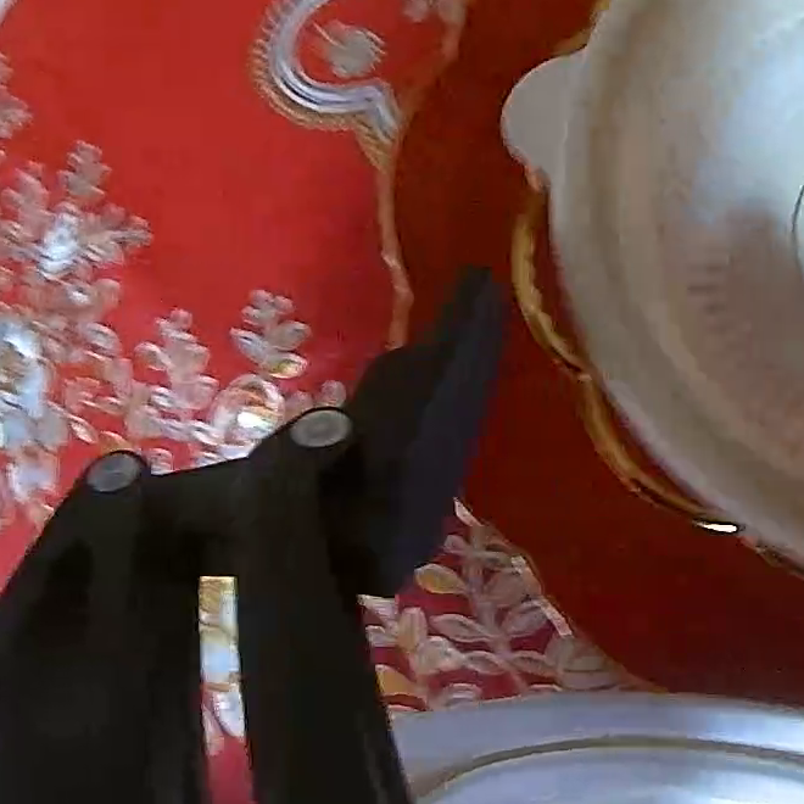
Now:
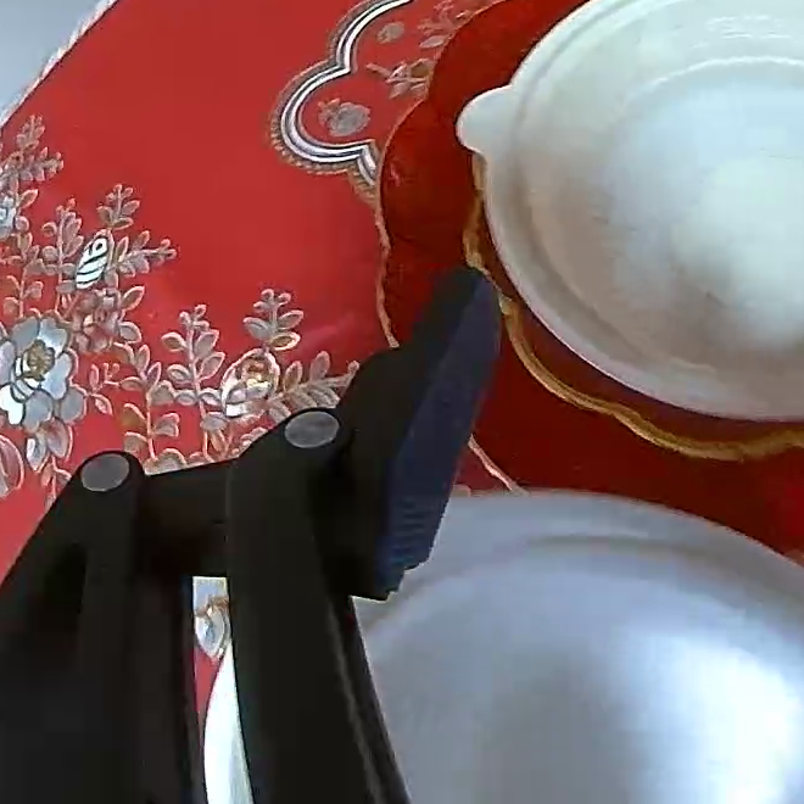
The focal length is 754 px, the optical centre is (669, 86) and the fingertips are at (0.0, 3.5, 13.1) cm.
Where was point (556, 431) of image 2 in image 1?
[626, 551]
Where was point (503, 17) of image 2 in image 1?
out of view
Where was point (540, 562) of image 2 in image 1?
[580, 775]
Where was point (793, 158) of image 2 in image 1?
out of view
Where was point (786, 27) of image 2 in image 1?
out of view
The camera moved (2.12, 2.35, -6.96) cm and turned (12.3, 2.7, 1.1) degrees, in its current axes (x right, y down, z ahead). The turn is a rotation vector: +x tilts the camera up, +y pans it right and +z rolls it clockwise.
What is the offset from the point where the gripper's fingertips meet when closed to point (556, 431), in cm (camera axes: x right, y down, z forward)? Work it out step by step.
Match in image 1: (626, 551)
Lens distortion: too large to triangulate
Depth by eye ≈ 16.2 cm
Right of the camera ≈ -2.7 cm
Down from the camera ≈ 8.1 cm
Offset = (right, down, depth) − fingertips = (-2.7, 8.1, 16.2) − (0.0, 3.5, 13.1) = (-2.7, 4.6, 3.1) cm
Is that point where the fingertips would close? no
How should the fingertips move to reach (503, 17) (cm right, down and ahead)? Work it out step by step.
Match in image 1: out of view, so can't triangulate
Depth by eye ≈ 23.7 cm
Right of the camera = (x − centre x) × depth / focal length = (503 − 669) × 23.7 / 754 = -5.2 cm
Down from the camera = (y − centre y) × depth / focal length = (17 − 86) × 23.7 / 754 = -2.2 cm
Offset = (right, down, depth) − fingertips = (-5.2, -2.2, 23.7) − (0.0, 3.5, 13.1) = (-5.2, -5.7, 10.6) cm
Is that point where the fingertips would close? no
